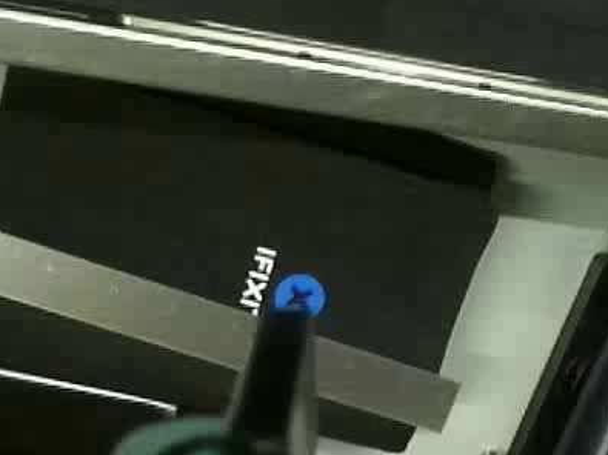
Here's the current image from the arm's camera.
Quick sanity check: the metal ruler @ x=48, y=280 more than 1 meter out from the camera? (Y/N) N
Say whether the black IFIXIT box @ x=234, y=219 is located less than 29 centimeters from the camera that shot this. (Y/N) N
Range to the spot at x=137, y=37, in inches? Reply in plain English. The camera sees the spot at x=137, y=37 at a depth of 17.0 inches.
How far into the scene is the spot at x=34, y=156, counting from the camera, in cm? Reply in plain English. The distance from the camera to the spot at x=34, y=156 is 46.9 centimeters.
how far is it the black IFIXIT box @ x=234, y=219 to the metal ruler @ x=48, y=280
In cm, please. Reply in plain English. A string stretched from the black IFIXIT box @ x=234, y=219 to the metal ruler @ x=48, y=280 would measure 8.0 centimeters.
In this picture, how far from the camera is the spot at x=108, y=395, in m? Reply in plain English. From where the picture was taken, the spot at x=108, y=395 is about 0.494 meters away.
